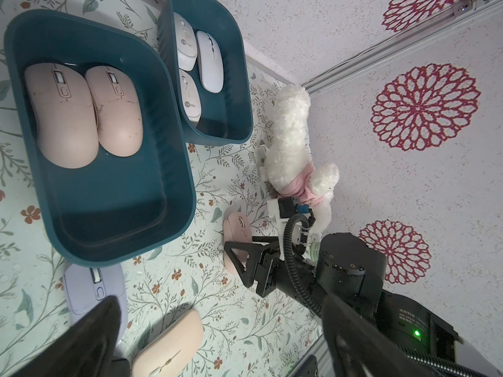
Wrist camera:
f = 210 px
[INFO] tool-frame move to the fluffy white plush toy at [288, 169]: 136mm right, 84mm down and 355mm forward
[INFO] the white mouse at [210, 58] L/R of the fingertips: left
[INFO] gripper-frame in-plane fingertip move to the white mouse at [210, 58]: 26mm left and 112mm up
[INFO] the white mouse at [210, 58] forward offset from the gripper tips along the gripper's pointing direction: 413mm
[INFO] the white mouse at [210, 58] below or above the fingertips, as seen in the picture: above
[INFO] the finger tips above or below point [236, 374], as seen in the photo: above
